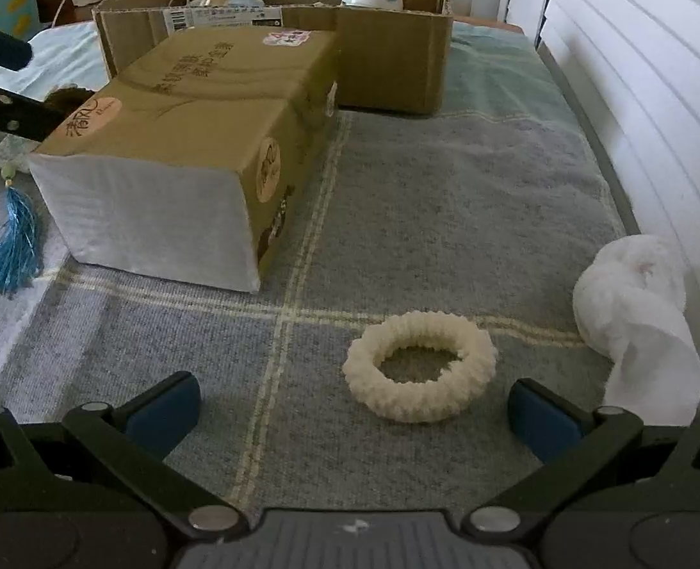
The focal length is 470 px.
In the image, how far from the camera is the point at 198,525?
0.055 meters

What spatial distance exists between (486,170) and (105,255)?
18.0 cm

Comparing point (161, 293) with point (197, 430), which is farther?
point (161, 293)

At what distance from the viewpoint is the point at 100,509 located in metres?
0.054

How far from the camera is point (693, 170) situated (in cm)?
17.2

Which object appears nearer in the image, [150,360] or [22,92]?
[150,360]

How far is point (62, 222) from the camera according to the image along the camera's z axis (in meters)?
0.170

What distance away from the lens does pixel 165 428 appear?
10.8cm

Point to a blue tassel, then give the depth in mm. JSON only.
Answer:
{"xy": [5, 247], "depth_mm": 194}

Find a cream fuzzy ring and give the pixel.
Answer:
[420, 368]

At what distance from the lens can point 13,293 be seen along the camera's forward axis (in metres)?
0.179

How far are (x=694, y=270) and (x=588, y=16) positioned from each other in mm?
242

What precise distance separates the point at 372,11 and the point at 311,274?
0.142m

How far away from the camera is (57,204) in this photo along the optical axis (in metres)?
0.163

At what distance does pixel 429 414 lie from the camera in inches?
5.32

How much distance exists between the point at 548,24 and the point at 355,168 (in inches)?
12.91

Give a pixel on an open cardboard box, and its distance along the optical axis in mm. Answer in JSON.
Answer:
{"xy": [392, 66], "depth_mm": 242}

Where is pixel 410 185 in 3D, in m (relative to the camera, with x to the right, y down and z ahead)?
(0.028, -0.046, 0.220)

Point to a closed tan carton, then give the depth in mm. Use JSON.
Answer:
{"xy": [192, 150], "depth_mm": 144}

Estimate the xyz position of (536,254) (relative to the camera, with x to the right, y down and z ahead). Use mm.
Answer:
(79, -13, 191)

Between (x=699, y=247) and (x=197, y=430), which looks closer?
(x=197, y=430)
